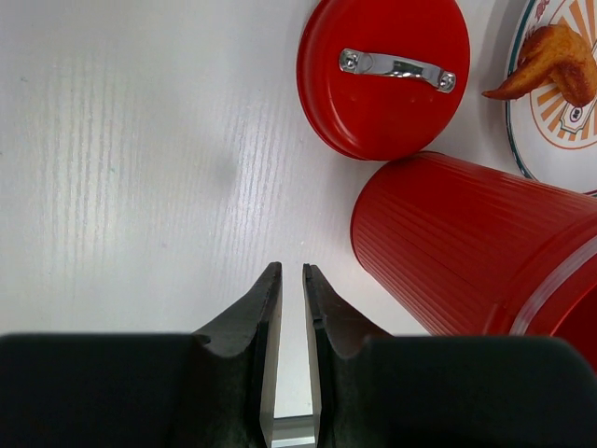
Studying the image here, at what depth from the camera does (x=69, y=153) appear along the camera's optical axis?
7.65 inches

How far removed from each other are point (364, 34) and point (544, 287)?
0.503 feet

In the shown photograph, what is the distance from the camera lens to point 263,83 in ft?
0.694

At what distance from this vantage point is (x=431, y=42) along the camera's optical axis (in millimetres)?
210

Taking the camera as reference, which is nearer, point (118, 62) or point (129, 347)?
point (129, 347)

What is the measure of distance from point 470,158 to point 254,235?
6.78 inches

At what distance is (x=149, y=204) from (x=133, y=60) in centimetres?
7.9

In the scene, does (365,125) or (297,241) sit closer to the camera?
(365,125)

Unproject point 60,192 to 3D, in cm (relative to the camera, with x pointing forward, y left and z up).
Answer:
(19.9, 13.3, 1.9)

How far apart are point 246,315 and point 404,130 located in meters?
0.174

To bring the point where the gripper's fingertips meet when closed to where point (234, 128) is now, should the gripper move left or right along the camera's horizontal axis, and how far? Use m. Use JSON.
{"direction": "left", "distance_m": 0.037}

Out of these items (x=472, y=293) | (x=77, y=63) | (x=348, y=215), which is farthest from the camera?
(x=348, y=215)

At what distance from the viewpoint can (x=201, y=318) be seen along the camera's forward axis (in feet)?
0.830

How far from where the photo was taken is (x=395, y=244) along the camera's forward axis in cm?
21.3

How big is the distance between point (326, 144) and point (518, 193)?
0.115 metres

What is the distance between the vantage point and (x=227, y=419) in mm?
54

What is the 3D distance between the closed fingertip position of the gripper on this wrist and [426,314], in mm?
82

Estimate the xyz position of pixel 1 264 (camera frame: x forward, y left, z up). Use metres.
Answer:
(0.203, 0.168, -0.021)

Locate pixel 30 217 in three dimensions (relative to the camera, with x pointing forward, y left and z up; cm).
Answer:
(19.9, 14.9, 0.5)

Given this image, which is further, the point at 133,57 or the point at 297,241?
the point at 297,241

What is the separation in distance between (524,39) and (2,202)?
0.330 meters

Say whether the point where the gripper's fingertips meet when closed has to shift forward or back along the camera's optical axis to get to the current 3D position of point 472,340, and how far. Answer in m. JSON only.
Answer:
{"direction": "back", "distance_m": 0.115}

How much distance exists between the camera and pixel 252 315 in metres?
0.092

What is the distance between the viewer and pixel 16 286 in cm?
20.9

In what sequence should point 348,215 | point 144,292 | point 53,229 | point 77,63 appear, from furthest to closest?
point 348,215
point 144,292
point 53,229
point 77,63

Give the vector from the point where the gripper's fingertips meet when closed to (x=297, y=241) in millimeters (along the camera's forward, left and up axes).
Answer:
(105, 0, 10)

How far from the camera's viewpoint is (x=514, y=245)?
5.82 inches
